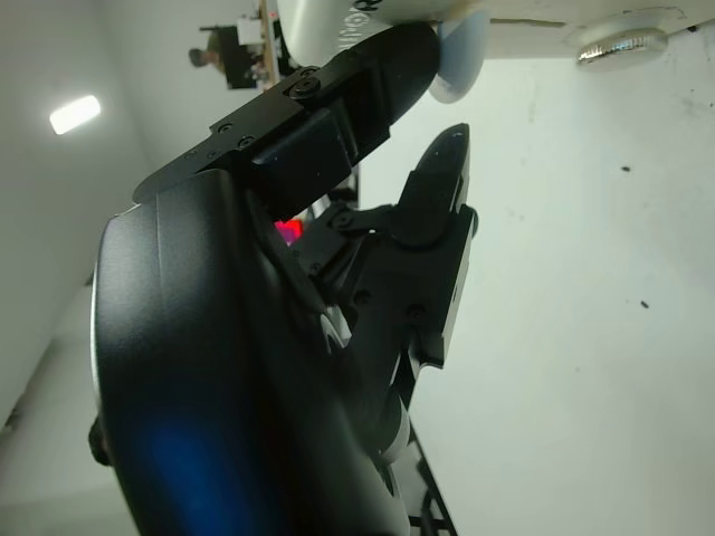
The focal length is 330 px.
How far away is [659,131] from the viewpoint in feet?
0.617

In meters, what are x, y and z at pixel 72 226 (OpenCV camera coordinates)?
(-2.770, -0.330, 3.298)

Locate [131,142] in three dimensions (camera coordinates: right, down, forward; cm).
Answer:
(-259.4, -139.2, 394.3)

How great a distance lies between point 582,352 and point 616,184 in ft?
0.412

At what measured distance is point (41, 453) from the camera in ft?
8.296

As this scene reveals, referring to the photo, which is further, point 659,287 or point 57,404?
point 57,404

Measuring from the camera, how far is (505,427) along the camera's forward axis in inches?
13.99

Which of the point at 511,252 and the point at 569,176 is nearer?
the point at 569,176

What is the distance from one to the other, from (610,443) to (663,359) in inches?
3.30

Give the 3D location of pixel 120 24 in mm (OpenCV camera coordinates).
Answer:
(-2469, -2539, 3516)

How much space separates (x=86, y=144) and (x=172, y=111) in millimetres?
1011

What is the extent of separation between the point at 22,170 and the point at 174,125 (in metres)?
1.650

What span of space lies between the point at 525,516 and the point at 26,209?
13.263 ft

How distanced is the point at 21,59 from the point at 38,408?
3014 mm

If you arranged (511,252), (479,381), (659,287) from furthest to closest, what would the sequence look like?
1. (479,381)
2. (511,252)
3. (659,287)

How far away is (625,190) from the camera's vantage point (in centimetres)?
21.0

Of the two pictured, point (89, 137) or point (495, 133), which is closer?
point (495, 133)

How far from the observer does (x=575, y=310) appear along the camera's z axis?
25.4cm

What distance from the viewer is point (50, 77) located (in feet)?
10.005

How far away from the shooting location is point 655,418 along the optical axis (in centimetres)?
20.6

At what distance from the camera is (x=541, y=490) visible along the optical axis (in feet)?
1.032

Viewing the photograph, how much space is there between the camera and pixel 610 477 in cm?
24.1

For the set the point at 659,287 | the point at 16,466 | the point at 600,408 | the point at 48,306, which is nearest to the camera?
the point at 659,287
